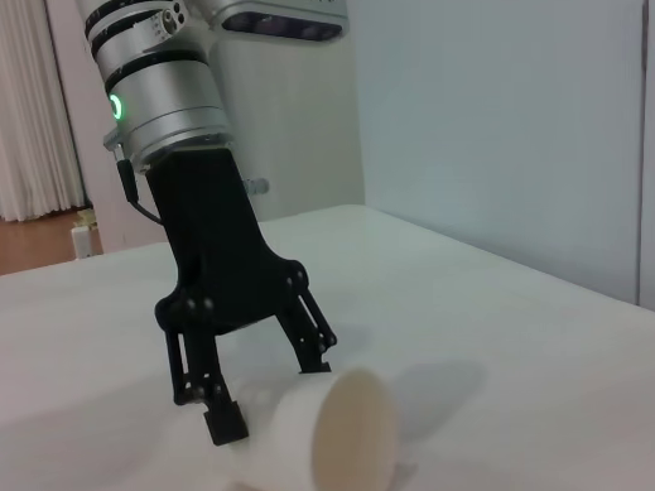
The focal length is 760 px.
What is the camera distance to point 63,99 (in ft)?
9.164

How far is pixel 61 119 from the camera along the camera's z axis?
2.808m

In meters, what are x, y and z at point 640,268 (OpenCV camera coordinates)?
(0.238, 0.017, 0.580)

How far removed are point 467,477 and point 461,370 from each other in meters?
0.119

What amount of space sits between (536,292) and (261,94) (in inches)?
36.52

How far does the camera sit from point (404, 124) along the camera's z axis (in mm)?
815

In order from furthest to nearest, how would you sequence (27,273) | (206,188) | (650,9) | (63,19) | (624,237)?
1. (63,19)
2. (27,273)
3. (624,237)
4. (650,9)
5. (206,188)

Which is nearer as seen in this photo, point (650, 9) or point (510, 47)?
point (650, 9)

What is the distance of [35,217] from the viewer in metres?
2.869

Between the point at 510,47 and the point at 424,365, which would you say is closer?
the point at 424,365

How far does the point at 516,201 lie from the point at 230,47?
97.6 centimetres

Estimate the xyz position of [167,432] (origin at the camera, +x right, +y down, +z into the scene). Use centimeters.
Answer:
(-10.0, 11.6, 48.6)

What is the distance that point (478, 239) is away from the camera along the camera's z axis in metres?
0.753

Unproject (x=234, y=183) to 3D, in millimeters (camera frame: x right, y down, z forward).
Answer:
(-45, -30, 368)

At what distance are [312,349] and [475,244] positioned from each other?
40.1 cm

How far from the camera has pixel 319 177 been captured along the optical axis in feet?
4.343

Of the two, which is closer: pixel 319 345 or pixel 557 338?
pixel 319 345

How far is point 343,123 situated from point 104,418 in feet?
2.569

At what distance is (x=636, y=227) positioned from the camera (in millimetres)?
574

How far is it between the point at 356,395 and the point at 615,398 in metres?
0.188

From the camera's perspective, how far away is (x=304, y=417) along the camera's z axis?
35.1 cm

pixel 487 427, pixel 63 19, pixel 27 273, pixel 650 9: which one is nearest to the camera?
pixel 487 427

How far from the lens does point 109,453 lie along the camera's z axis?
18.45 inches
